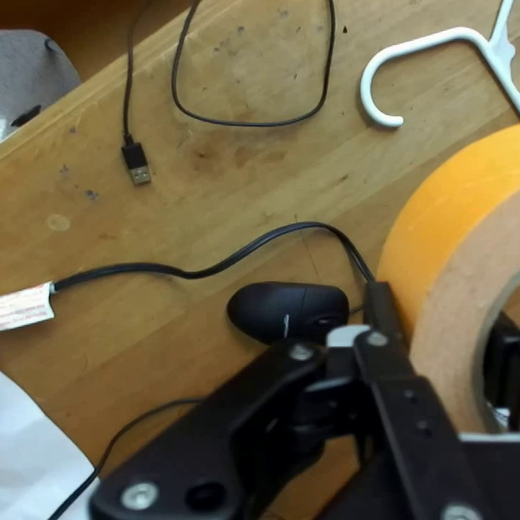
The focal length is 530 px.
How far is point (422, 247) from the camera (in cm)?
14.5
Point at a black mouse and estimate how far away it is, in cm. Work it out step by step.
Location: (279, 309)
Edge pixels: (227, 313), (349, 313)
Apparent span = 349 - 227 = 122 px
True span: about 10.7 cm
Distance from the camera = focal length * true span / apparent span = 530 * 10.7 / 122 = 46.5 cm
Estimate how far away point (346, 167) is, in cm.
43.9
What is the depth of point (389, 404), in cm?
9.5
